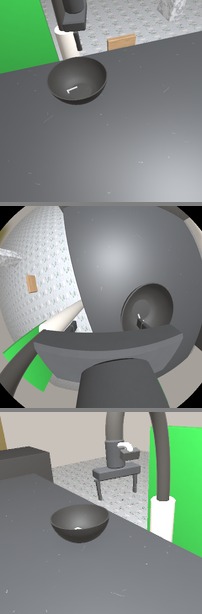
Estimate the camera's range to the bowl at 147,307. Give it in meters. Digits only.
0.228
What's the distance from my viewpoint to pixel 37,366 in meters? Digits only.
0.641
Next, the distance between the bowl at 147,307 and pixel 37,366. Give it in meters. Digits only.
1.451
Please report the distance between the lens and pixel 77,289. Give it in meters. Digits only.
1.156
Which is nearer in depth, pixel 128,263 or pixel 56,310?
pixel 128,263
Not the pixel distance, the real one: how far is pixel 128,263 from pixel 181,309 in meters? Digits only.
0.332
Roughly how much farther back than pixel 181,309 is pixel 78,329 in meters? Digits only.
1.091
